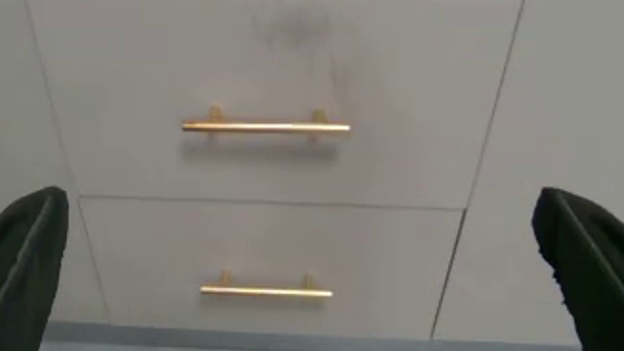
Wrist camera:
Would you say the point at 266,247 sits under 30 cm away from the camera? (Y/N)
N
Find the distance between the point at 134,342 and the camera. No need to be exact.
The depth is 84 cm.
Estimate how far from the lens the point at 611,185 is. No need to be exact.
It's about 61 cm away.
